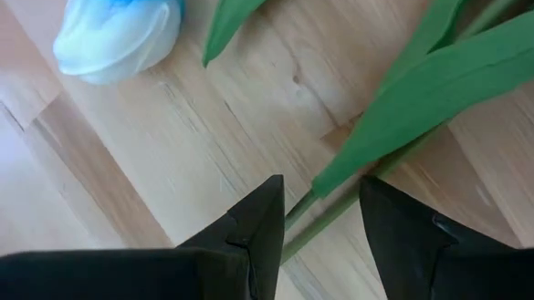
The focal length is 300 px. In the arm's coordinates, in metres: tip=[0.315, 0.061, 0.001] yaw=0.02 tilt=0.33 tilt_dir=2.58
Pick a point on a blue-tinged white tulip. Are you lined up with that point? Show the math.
Blue-tinged white tulip: at (119, 22)
Spot straight below the gripper: (322, 190)
Error right in the picture ≈ -0.065 m
Error up in the picture ≈ 0.059 m
Picture right, in the arm's axes = (cos(yaw), sin(yaw)) = (cos(0.02), sin(0.02)) = (1.000, 0.020)
Picture up, in the arm's axes = (-sin(yaw), cos(yaw)) = (-0.020, 1.000)
Move = error right × picture right + error up × picture up = -0.065 × (1.000, 0.020) + 0.059 × (-0.020, 1.000) = (-0.066, 0.058) m
Target = tip + move = (0.315, 0.061) + (-0.066, 0.058) = (0.249, 0.119) m
Distance to move = √((-0.066)² + 0.058²) = 0.088 m
Lined up (within 0.02 m)? 0.088 ≥ 0.02, so no
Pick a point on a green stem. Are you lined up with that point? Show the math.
Green stem: at (320, 223)
Spot straight below the gripper: (322, 190)
Error right in the picture ≈ -0.002 m
Error up in the picture ≈ -0.018 m
Picture right, in the arm's axes = (cos(yaw), sin(yaw)) = (cos(0.02), sin(0.02)) = (1.000, 0.020)
Picture up, in the arm's axes = (-sin(yaw), cos(yaw)) = (-0.020, 1.000)
Move = error right × picture right + error up × picture up = -0.002 × (1.000, 0.020) + (-0.018) × (-0.020, 1.000) = (-0.002, -0.018) m
Target = tip + move = (0.315, 0.061) + (-0.002, -0.018) = (0.313, 0.043) m
Distance to move = √((-0.002)² + (-0.018)²) = 0.018 m
Lined up (within 0.02 m)? 0.018 < 0.02, so yes
